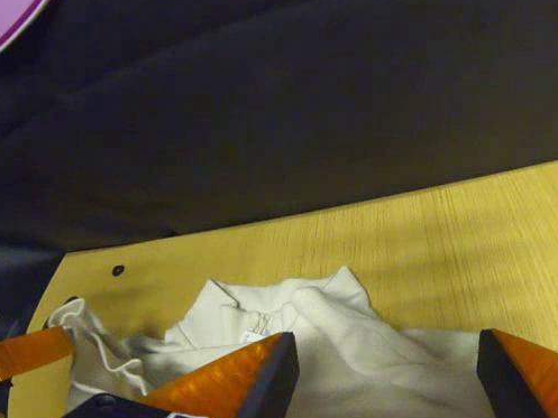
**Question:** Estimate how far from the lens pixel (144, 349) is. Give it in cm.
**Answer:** 33.0

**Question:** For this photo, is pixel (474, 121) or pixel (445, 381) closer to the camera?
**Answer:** pixel (445, 381)

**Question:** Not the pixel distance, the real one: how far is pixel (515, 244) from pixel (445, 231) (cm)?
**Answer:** 6.3

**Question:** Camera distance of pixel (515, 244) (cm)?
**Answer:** 23.5

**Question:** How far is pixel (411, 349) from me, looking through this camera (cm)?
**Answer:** 22.3

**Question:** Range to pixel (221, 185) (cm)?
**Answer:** 32.4

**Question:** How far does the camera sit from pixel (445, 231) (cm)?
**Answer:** 28.0

